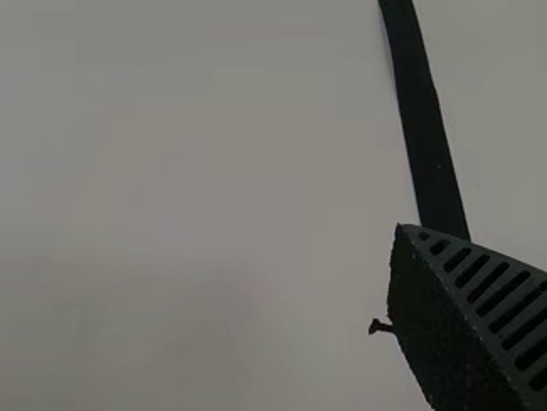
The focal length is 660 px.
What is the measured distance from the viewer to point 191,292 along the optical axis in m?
0.32

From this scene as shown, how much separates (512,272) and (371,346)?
0.697ft

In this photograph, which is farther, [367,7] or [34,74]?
[367,7]

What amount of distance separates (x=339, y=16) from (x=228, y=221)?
0.20m

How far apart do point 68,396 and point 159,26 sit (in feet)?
0.90

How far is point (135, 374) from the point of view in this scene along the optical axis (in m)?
0.28

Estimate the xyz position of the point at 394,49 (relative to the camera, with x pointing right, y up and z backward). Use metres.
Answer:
(0.078, 0.101, -0.451)

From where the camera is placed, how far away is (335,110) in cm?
40.9

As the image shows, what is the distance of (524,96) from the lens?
42.6 cm

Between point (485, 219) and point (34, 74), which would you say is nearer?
point (485, 219)

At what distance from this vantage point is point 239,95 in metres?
0.41

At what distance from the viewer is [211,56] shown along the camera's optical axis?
1.432 ft

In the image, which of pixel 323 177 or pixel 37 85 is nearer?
pixel 323 177

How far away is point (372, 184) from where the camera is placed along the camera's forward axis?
14.56 inches

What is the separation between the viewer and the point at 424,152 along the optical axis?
388mm

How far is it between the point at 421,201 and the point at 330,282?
75mm

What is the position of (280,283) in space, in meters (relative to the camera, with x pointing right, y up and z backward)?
(0.003, -0.038, -0.322)

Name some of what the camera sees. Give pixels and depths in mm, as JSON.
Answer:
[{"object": "flat black strip", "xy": [416, 86], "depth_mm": 427}]
